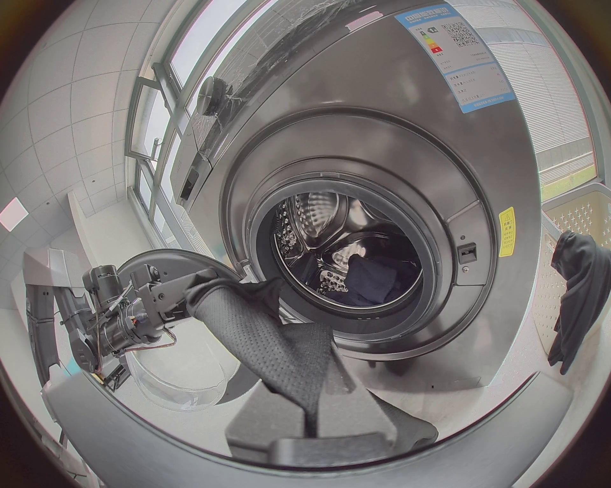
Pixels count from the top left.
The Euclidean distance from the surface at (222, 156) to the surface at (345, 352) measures 46.0 cm.
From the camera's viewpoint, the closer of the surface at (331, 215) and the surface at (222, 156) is the surface at (222, 156).
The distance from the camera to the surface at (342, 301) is 44.6 cm.
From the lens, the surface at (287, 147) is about 18.0 cm away.
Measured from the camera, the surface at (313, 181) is 18.1 cm away.
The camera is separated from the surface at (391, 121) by 11.5 cm.
